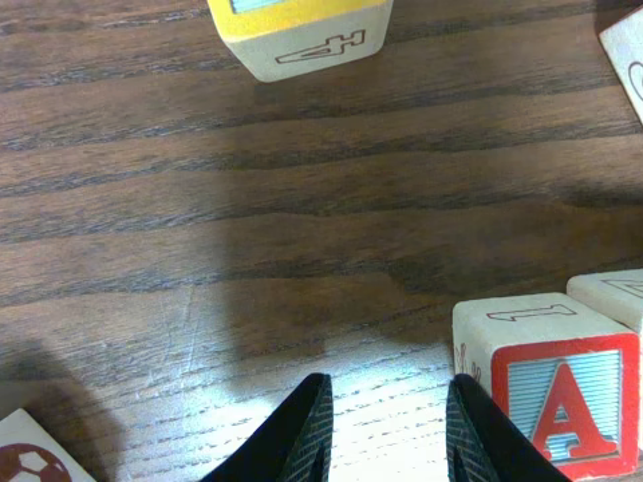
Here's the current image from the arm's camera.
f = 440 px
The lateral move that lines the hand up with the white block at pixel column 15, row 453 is 3.1 in to the left.
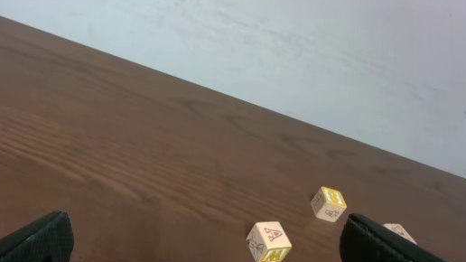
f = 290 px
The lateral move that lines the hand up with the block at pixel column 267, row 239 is 2.5 in to the right.
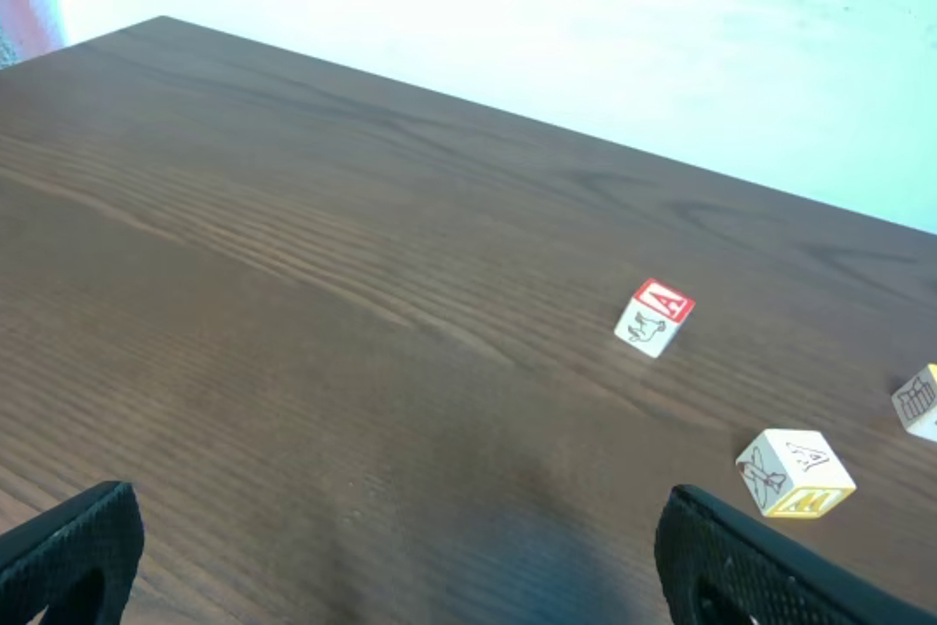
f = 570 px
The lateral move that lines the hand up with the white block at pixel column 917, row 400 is 11.8 in to the right.
